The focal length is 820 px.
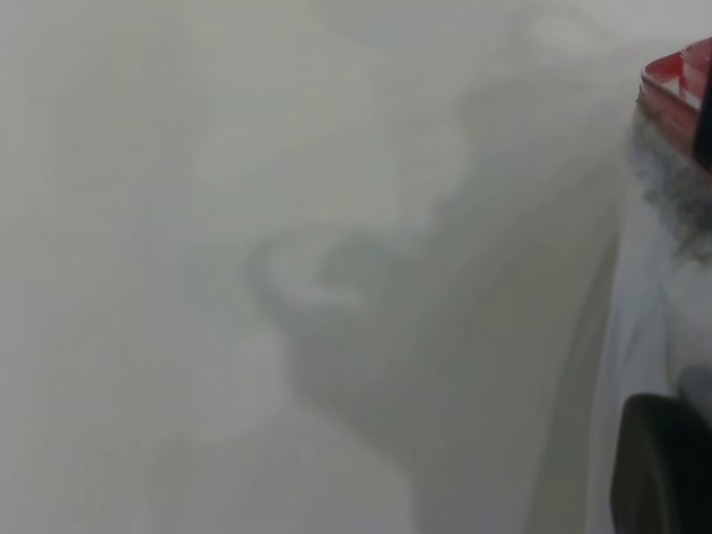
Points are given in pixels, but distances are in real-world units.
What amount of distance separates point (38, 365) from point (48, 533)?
0.160ft

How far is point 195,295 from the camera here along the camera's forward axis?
0.253 meters

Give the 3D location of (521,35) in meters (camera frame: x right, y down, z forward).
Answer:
(0.070, -0.099, 0.347)

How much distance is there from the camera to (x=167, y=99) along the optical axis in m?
0.303

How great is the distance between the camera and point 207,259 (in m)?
0.262

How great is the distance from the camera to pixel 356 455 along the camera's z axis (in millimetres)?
227

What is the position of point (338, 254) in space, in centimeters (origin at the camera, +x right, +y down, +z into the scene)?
(-0.6, -0.4, 26.8)

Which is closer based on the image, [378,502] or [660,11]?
[378,502]

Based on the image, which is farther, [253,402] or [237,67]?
[237,67]

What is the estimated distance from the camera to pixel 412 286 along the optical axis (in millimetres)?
263

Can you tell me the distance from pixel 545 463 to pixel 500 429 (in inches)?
0.61

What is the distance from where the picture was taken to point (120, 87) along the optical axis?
30.4 centimetres

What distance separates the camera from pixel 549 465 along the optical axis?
0.230 meters

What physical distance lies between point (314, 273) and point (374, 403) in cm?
4.9

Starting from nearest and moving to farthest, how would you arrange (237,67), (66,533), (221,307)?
(66,533) < (221,307) < (237,67)

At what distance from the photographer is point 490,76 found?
0.329 meters

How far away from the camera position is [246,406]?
233 mm

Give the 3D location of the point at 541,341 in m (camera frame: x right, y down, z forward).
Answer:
(0.058, 0.023, 0.255)

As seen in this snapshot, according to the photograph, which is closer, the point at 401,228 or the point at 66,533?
the point at 66,533

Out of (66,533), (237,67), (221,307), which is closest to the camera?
(66,533)

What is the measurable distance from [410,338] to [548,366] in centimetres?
4.3

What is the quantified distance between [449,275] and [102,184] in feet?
0.391

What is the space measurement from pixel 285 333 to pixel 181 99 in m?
0.107
